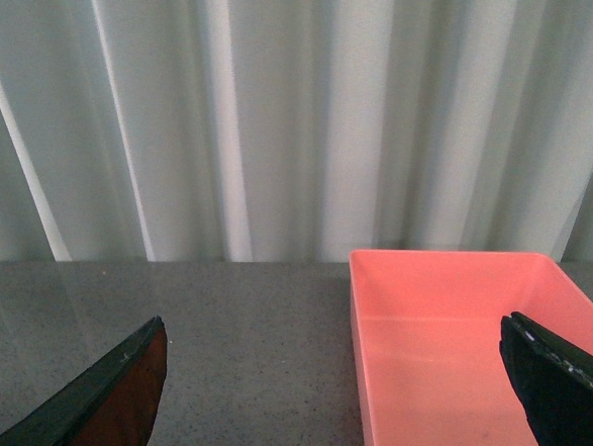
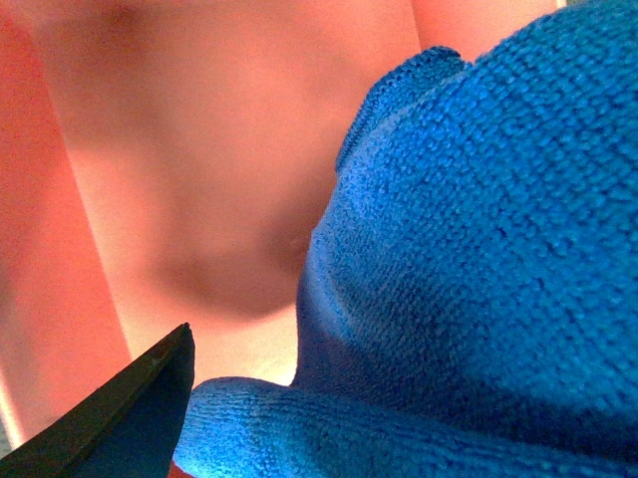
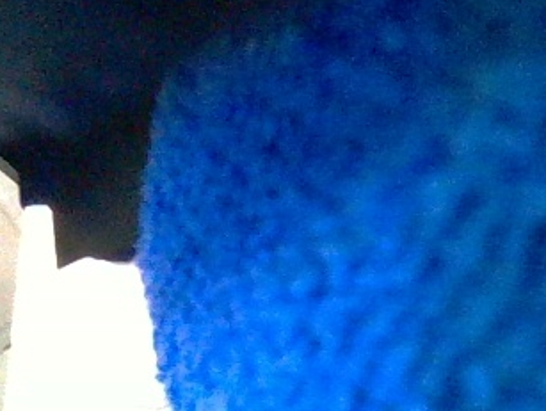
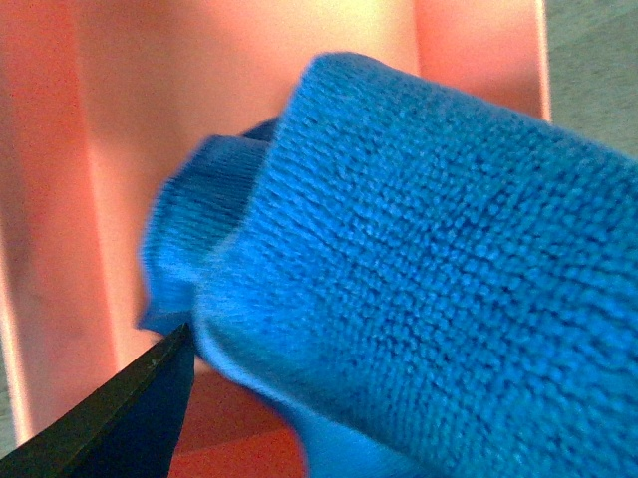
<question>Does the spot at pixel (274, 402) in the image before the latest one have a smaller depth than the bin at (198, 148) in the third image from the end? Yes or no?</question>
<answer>yes</answer>
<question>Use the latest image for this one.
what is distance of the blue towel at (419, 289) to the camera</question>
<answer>approx. 7.1 centimeters</answer>
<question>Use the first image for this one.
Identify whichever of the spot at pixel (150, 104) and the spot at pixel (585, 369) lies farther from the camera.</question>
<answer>the spot at pixel (150, 104)</answer>
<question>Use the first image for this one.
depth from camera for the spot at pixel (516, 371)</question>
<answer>approx. 9.3 centimeters</answer>
